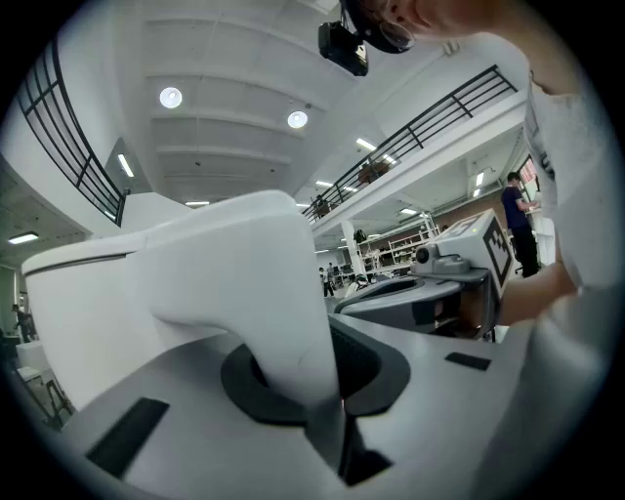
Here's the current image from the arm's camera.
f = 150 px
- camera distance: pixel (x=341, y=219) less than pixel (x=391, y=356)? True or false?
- false
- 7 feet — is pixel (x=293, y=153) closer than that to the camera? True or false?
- false
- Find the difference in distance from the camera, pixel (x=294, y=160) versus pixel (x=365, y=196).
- ~5.0 feet
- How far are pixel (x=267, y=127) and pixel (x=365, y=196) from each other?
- ~11.5 feet
